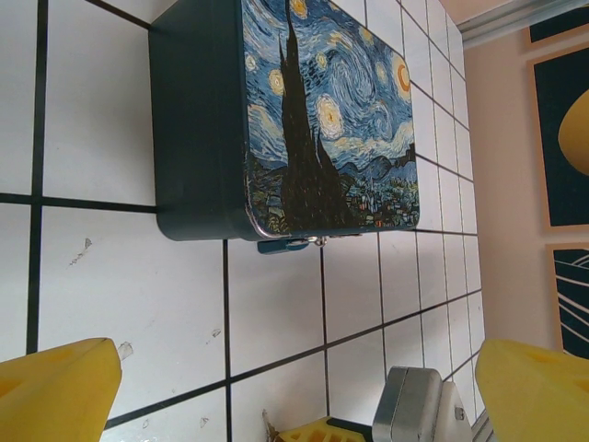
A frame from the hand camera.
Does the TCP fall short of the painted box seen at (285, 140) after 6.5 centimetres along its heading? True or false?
True.
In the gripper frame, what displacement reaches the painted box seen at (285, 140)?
0.5 centimetres left, 3.3 centimetres up, 9.1 centimetres forward.
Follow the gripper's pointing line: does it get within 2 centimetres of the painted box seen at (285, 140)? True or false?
False.
